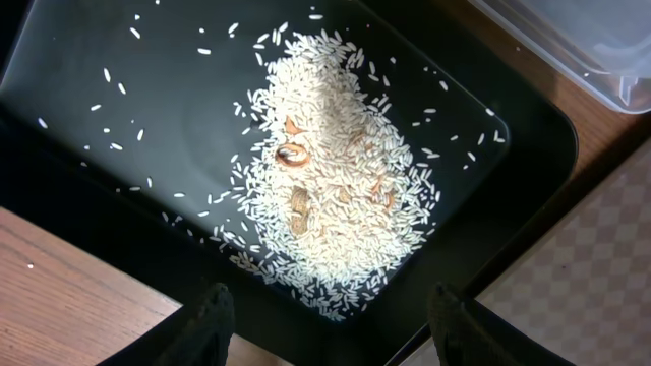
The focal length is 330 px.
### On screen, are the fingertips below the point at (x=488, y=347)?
No.

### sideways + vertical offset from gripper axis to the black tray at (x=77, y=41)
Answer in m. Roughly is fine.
Left 0.13 meters, up 0.06 meters.

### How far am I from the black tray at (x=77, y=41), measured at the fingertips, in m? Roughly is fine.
0.18 meters.

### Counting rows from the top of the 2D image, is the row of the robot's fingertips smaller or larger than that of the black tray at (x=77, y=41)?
Larger.

